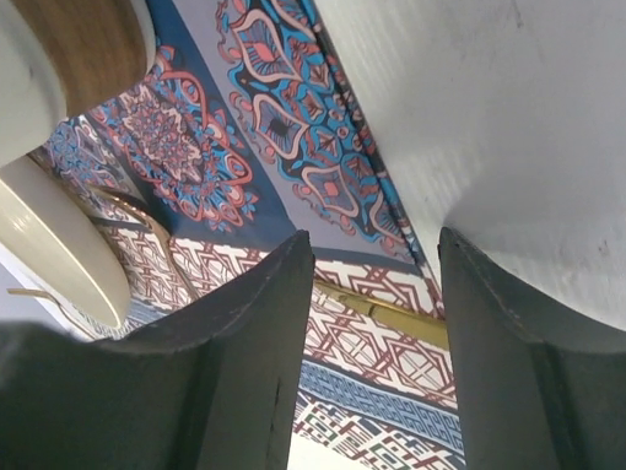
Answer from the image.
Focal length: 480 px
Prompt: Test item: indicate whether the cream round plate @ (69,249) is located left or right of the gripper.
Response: Confirmed: left.

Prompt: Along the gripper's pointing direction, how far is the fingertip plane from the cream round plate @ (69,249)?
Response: 0.076 m ahead.

